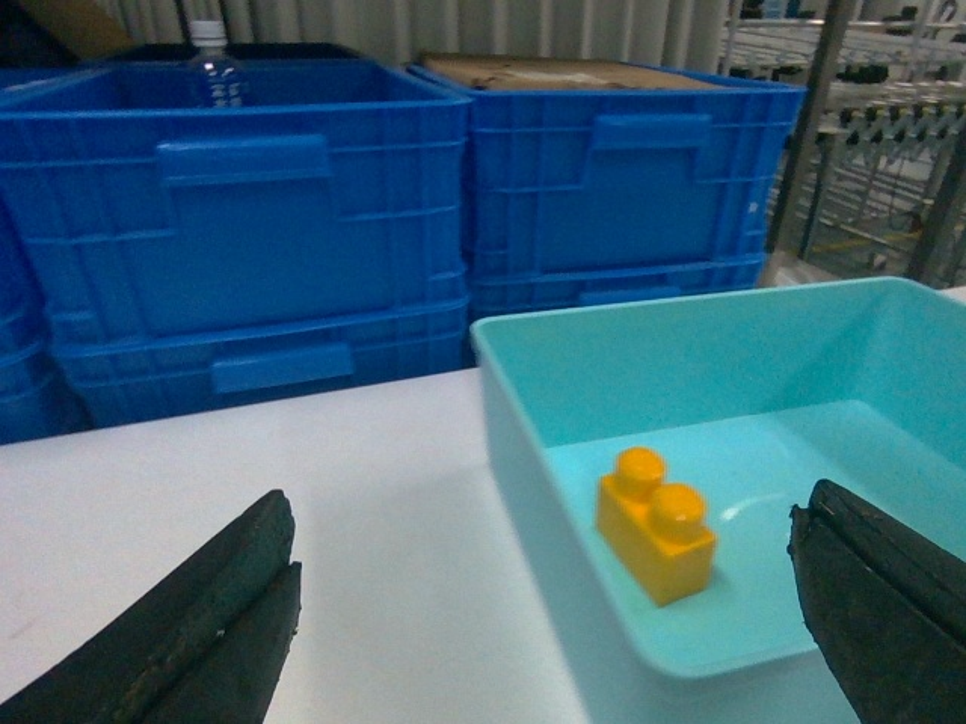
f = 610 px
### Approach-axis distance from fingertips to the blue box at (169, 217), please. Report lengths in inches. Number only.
13.0

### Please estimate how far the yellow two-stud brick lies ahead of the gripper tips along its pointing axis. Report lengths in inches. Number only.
5.7

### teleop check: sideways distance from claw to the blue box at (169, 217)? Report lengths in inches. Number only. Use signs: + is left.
8.8

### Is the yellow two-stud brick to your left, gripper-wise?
Nope

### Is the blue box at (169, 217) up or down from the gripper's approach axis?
down

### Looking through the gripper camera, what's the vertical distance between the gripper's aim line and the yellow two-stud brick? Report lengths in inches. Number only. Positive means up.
-5.5

